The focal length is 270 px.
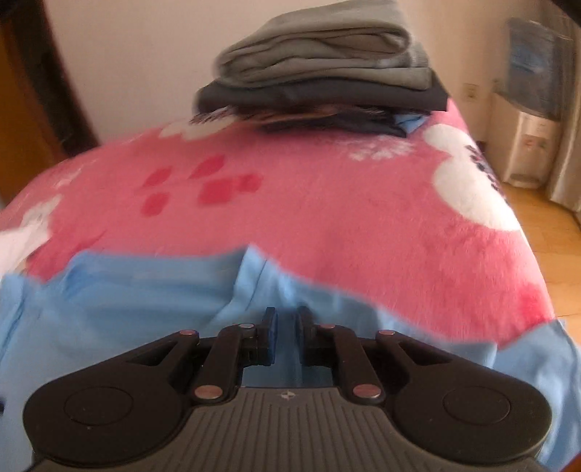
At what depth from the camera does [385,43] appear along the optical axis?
0.196m

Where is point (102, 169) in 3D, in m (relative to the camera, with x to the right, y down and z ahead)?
(-0.378, -0.164, 0.442)

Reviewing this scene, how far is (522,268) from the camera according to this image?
0.480 feet

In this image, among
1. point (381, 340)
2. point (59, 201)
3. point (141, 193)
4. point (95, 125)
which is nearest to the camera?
point (381, 340)

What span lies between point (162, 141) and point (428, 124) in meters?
0.444

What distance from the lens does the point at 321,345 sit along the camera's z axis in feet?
0.289

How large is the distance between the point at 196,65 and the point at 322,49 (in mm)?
1183

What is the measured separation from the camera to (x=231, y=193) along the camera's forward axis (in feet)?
0.886

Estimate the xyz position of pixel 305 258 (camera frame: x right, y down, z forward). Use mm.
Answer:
(12, 6, 194)

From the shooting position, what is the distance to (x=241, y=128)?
382 millimetres

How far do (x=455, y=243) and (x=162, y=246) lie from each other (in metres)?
0.251

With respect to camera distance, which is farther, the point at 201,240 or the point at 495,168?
the point at 495,168

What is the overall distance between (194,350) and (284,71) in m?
0.275

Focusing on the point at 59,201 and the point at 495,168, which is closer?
the point at 59,201

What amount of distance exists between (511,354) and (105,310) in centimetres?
30.6

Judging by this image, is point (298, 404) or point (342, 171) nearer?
point (298, 404)

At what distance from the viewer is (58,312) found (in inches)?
7.97

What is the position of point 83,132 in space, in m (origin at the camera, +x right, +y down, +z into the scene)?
(-1.605, -0.913, 1.527)

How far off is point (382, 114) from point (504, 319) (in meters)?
0.244

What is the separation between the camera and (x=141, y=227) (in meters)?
0.272

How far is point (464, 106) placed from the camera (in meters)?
0.948

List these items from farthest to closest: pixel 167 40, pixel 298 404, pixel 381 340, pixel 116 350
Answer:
pixel 167 40, pixel 116 350, pixel 381 340, pixel 298 404

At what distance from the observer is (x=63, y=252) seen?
0.915ft
